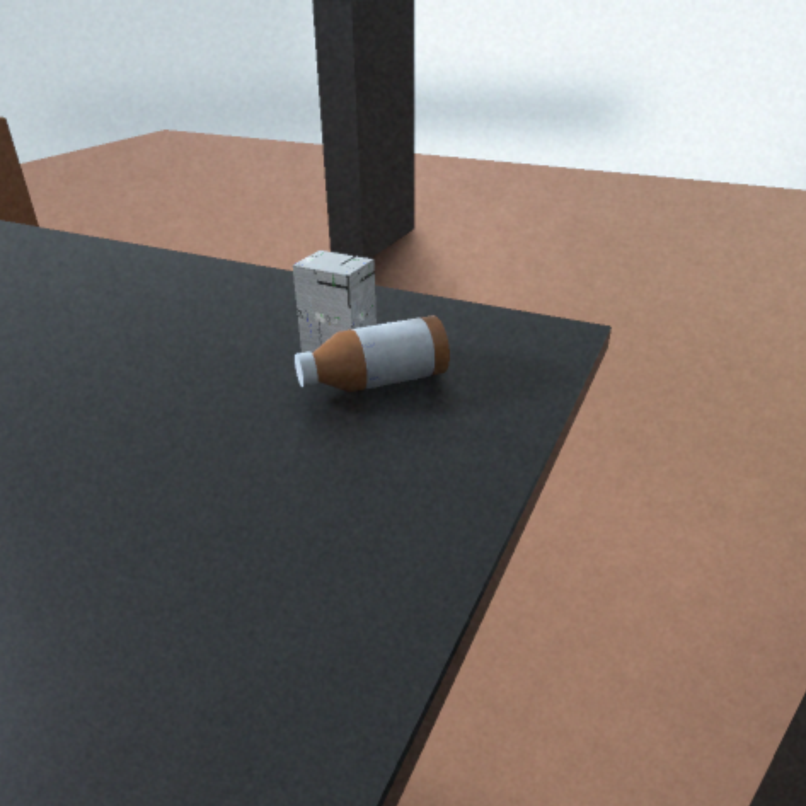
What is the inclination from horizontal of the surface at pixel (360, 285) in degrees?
90 deg

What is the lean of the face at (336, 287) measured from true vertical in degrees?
0 deg

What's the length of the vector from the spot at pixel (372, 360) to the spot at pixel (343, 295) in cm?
7.6 cm

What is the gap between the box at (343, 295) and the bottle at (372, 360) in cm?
0.6 cm

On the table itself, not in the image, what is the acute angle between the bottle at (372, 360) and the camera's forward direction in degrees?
69 deg

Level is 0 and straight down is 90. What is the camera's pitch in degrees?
32 deg

